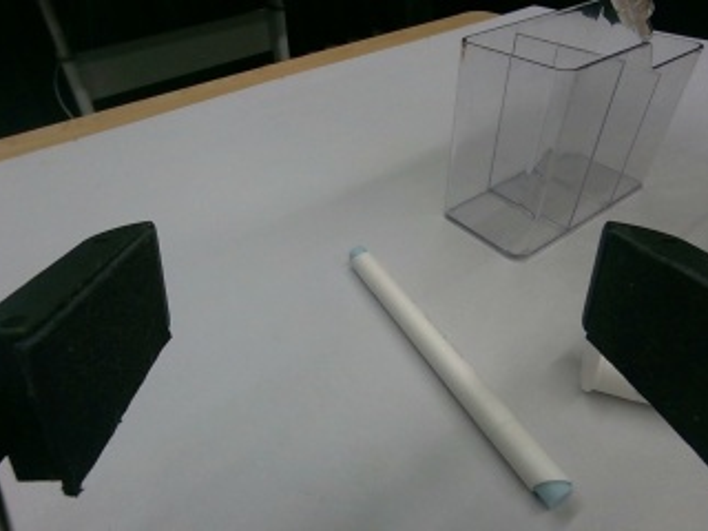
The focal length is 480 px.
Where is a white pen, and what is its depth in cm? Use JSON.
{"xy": [534, 465], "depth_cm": 16.4}
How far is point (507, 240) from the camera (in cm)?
26.1
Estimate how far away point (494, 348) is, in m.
0.216
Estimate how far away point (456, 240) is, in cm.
27.7
